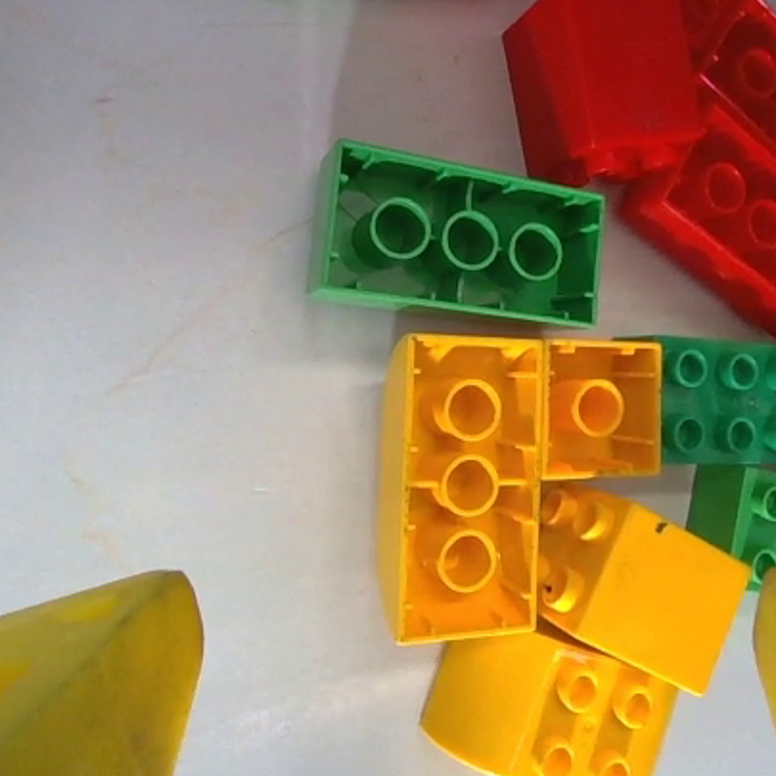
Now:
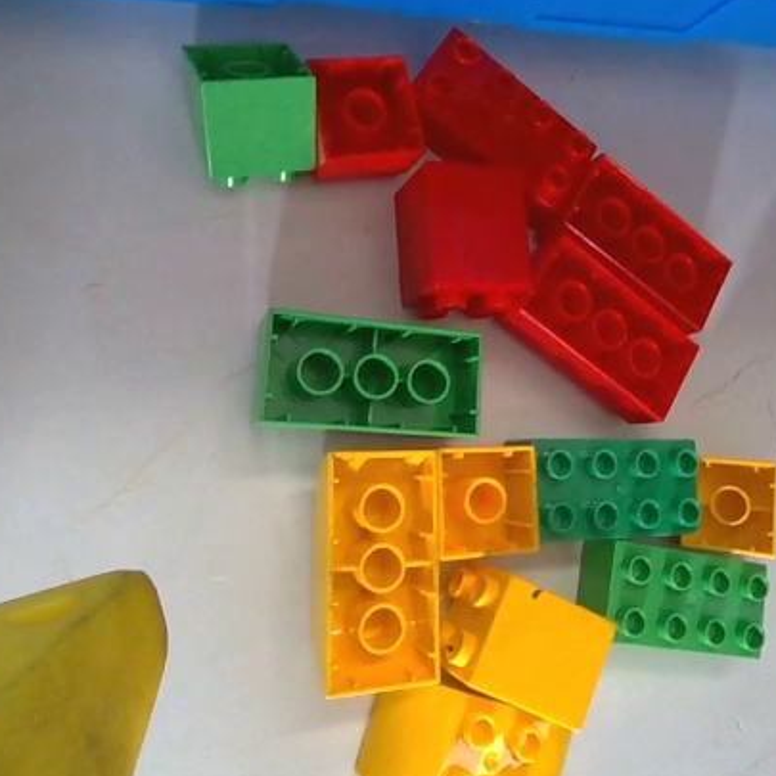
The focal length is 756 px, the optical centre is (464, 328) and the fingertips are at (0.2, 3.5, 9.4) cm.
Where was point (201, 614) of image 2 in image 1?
[238, 532]
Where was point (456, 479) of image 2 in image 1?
[564, 380]
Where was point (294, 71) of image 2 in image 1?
out of view
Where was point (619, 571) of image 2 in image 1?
[749, 504]
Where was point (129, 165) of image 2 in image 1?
out of view
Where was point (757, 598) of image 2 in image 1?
out of view
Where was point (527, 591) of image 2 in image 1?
[651, 523]
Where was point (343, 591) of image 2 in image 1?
[419, 511]
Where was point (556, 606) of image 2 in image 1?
[684, 543]
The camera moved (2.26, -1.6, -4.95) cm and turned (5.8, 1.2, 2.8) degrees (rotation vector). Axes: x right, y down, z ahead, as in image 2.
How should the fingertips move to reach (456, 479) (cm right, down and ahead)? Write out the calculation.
Same point in image 1: (564, 380)
Lens distortion: small
With the camera's turn undone = (564, 380) rotated by (-5.8, -1.2, -2.8) degrees = (553, 453)
Disparity in x = 553 - 456 = 97 px
Pixels from centre = 553 - 464 = 89 px
Depth = (focal length * move right - pixels from centre * move ahead) / disparity = (756 * 2.26 - 89 * (-4.95)) / 97 = (1708.56 - (-440.55)) / 97 = 2149.11 / 97 = 22.2 cm
Right of the camera = (x - centre x) * depth / focal length = (456 - 464) * 22.2 / 756 = -0.2 cm
Down from the camera = (y - centre y) * depth / focal length = (479 - 328) * 22.2 / 756 = 4.4 cm
From the fingertips = (right, down, depth) - fingertips = (-0.2, 4.4, 22.2) - (0.2, 3.5, 9.4) = (-0.4, 0.9, 12.8) cm
Between the fingers? no
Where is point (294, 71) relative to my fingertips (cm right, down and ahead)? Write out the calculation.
Same point in image 1: out of view, so can't triangulate
Estimated depth ≈ 21.4 cm
Right of the camera = (x - centre x) * depth / focal length = (294 - 464) * 21.4 / 756 = -4.8 cm
Down from the camera = (y - centre y) * depth / focal length = (71 - 328) * 21.4 / 756 = -7.3 cm
From the fingertips = (right, down, depth) - fingertips = (-4.8, -7.3, 21.4) - (0.2, 3.5, 9.4) = (-5.0, -10.8, 12.0) cm
Between the fingers? no
